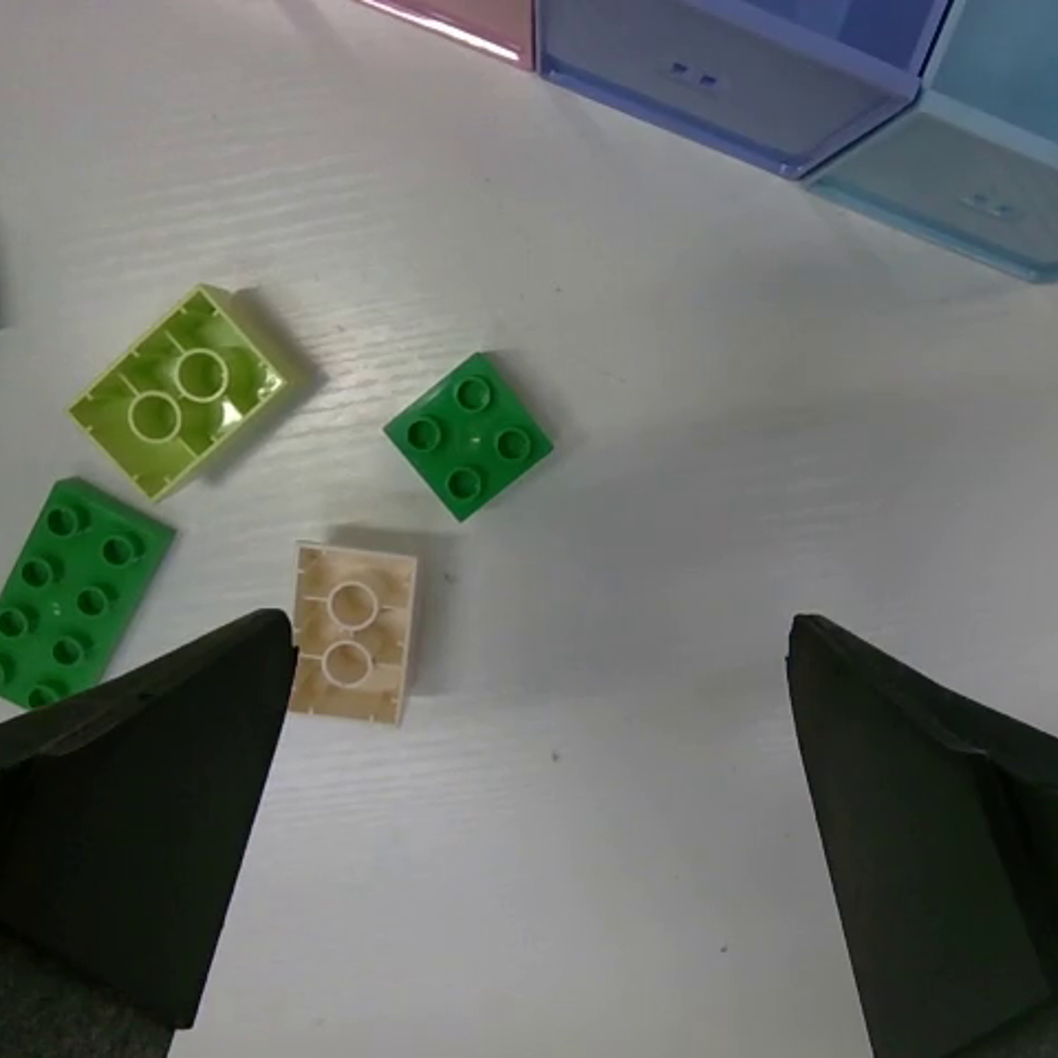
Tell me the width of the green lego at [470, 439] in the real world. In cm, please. 3.0
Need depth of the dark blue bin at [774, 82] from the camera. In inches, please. 6.8
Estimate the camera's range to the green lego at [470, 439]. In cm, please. 21.9
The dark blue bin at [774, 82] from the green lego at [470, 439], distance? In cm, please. 10.5
